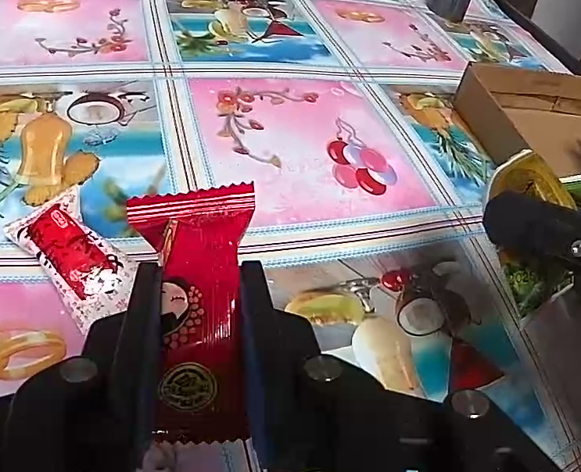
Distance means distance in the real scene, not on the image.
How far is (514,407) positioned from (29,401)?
20.4 cm

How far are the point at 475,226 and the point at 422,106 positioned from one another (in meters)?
0.120

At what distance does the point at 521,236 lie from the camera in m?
0.151

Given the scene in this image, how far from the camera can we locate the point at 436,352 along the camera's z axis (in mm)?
209

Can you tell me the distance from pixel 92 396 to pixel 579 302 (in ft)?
0.887

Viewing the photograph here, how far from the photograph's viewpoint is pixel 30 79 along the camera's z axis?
10.31 inches

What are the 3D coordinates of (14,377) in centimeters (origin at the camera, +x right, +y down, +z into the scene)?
(-9.9, 5.8, 15.4)

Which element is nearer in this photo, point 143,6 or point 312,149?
point 312,149

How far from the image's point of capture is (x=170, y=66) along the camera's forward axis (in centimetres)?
30.3

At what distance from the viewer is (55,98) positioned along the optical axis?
256 mm

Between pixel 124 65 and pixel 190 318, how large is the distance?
243 millimetres

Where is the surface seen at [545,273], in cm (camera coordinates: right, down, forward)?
(9.2, 1.7, 15.5)

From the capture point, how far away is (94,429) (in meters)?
0.071

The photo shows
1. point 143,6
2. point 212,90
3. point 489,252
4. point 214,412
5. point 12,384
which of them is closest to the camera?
point 214,412

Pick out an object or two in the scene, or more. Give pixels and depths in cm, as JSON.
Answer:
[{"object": "tablecloth", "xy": [280, 133], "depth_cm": 28.3}, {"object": "small red-and-white sachet", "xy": [77, 258], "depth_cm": 17.3}, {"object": "dark red snack packet", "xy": [199, 312], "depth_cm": 11.1}]

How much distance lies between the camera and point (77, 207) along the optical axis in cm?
21.2

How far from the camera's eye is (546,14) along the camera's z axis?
1.486 metres

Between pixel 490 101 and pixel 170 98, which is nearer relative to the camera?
pixel 170 98
